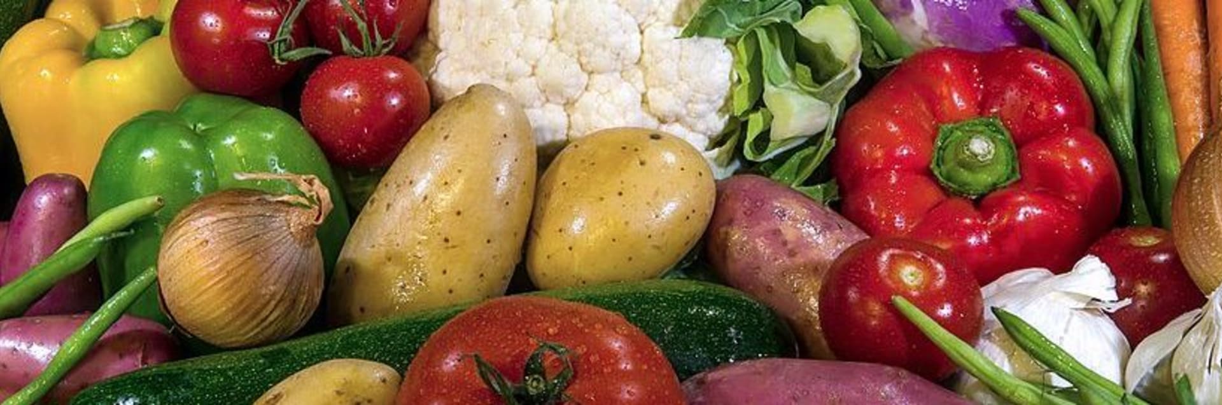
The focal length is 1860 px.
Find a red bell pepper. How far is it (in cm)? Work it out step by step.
Position in the image: (981, 160)
Edges: (837, 133), (1118, 187)
Size in the image = sqrt((1118 - 837)^2 + (187 - 133)^2) = 286 px
Actual size: about 9.4 cm
Depth = focal length * actual size / size in the image = 1860 * 9.4 / 286 = 61.1 cm
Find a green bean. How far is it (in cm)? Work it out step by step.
Position in the image: (1103, 110)
Edges: (1028, 10), (1147, 222)
Size in the image = sqrt((1147 - 1028)^2 + (222 - 10)^2) = 243 px
Actual size: about 8.2 cm
Depth = focal length * actual size / size in the image = 1860 * 8.2 / 243 = 62.8 cm
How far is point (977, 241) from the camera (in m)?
0.600
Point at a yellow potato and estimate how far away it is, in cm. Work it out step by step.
Position in the image: (443, 215)
Edges: (353, 322), (522, 110)
Size in the image = sqrt((522 - 353)^2 + (322 - 110)^2) = 271 px
Actual size: about 8.4 cm
Depth = focal length * actual size / size in the image = 1860 * 8.4 / 271 = 57.7 cm
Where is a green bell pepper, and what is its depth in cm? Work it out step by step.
Position in the image: (199, 172)
Edges: (90, 213), (309, 138)
Size in the image = sqrt((309 - 90)^2 + (213 - 138)^2) = 231 px
Actual size: about 7.4 cm
Depth = focal length * actual size / size in the image = 1860 * 7.4 / 231 = 59.6 cm
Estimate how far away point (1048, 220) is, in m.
0.597
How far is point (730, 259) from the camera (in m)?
0.593
